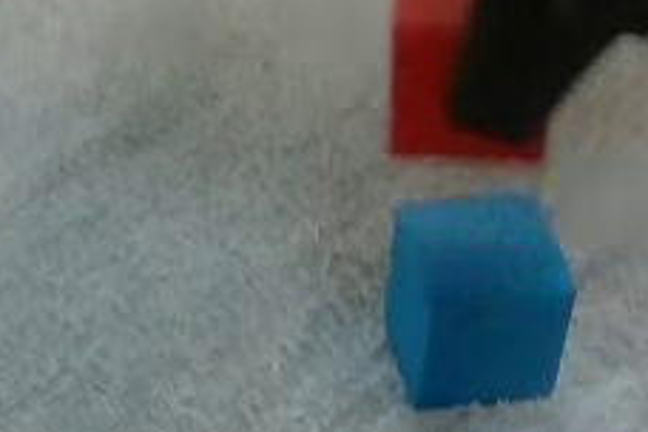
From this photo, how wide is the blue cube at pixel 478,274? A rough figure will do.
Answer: 5 centimeters.
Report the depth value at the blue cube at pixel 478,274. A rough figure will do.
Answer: 43 centimeters.
